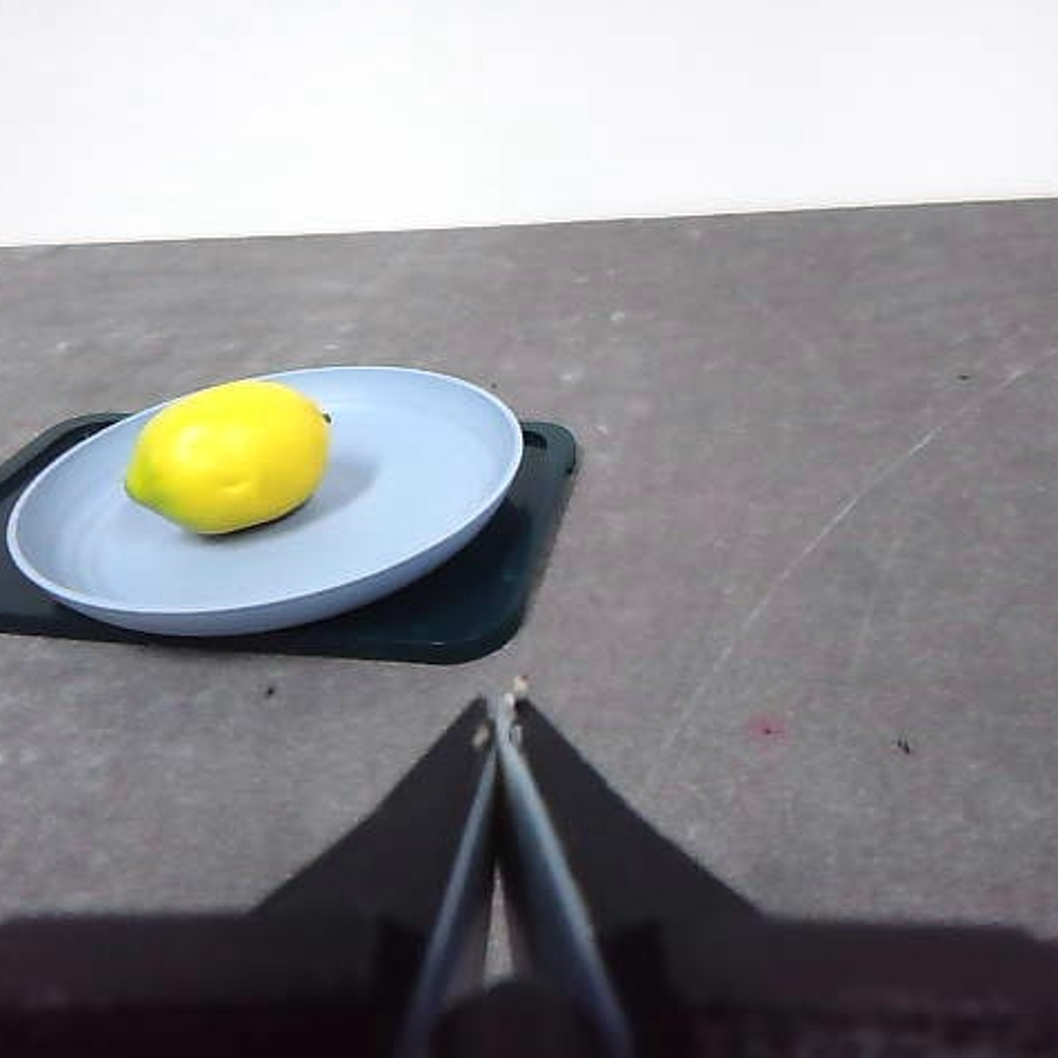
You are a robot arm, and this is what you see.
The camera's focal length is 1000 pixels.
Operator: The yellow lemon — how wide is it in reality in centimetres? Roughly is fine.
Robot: 7 centimetres
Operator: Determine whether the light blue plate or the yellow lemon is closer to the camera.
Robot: the yellow lemon
